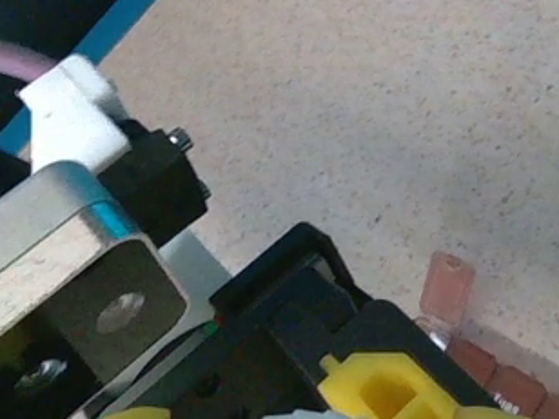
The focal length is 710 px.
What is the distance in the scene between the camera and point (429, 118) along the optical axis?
1.620 feet

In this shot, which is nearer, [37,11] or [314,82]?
[314,82]

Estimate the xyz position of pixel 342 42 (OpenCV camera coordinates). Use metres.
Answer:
(0.051, -0.136, 0.572)

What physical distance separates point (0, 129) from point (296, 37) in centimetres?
38.0

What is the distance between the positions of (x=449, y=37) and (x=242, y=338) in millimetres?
406

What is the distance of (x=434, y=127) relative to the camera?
0.488 meters

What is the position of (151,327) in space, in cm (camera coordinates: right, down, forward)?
(-2.6, 2.4, 14.5)

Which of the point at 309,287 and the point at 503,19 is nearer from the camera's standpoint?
the point at 309,287

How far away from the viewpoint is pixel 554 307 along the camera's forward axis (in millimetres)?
393

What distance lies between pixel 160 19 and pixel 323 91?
0.245 m

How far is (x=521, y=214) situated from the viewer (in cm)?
42.7

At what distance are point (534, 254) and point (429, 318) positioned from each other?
0.237 ft

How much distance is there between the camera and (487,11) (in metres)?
0.510

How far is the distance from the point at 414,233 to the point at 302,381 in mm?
296

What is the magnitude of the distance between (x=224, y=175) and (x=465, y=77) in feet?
0.664

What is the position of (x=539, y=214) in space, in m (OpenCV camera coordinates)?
(0.156, 0.003, 0.421)

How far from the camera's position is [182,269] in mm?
174

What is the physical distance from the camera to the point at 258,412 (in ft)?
0.574

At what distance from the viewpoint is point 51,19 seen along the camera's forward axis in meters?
0.766

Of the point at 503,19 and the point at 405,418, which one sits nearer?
the point at 405,418

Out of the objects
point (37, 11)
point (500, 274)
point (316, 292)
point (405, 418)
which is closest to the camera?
point (405, 418)

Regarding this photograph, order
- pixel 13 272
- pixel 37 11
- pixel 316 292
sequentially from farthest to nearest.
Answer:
pixel 37 11
pixel 316 292
pixel 13 272

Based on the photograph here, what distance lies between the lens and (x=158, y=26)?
2.339ft
